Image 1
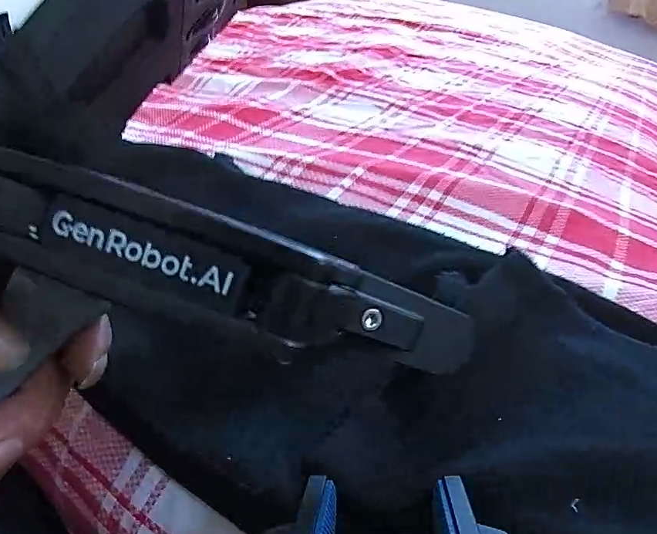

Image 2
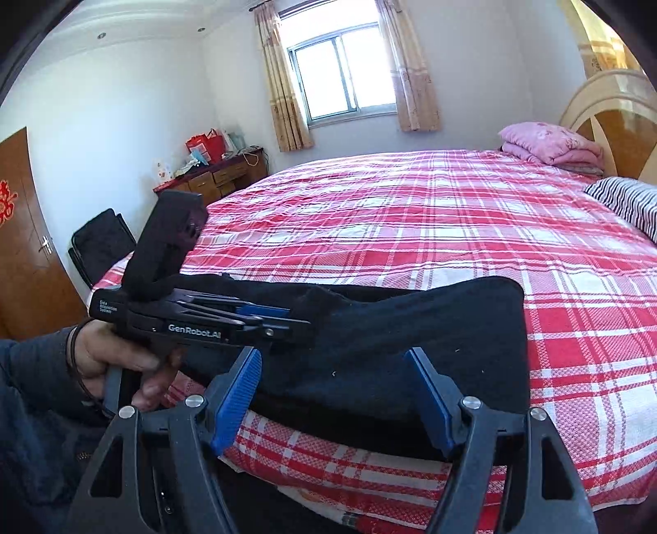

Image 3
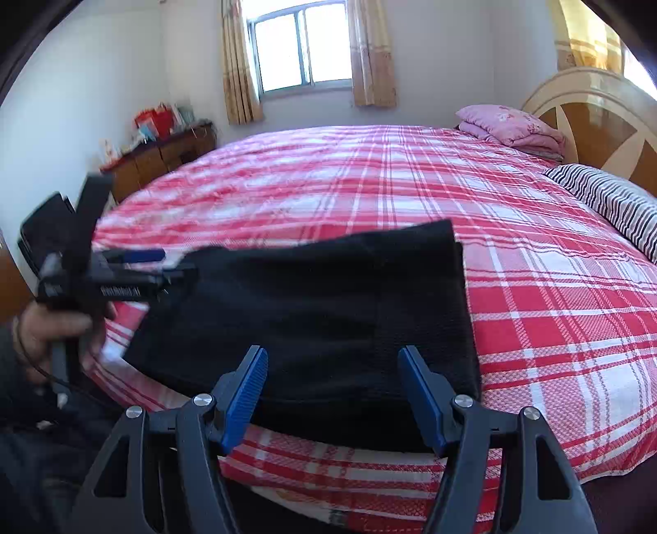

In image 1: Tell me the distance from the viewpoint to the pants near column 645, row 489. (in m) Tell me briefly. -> The depth is 0.086 metres.
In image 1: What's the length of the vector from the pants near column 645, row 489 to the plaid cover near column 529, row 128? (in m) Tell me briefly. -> Best guess: 0.371 metres.
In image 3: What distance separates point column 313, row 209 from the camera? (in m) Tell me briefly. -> Depth: 0.370 metres.
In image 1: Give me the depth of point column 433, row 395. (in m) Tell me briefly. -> It's 0.129 metres away.
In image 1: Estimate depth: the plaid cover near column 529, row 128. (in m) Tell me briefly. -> About 0.392 metres.
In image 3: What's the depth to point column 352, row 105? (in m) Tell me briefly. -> It's about 1.826 metres away.
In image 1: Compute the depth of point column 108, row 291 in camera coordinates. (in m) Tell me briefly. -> Around 0.070 metres.
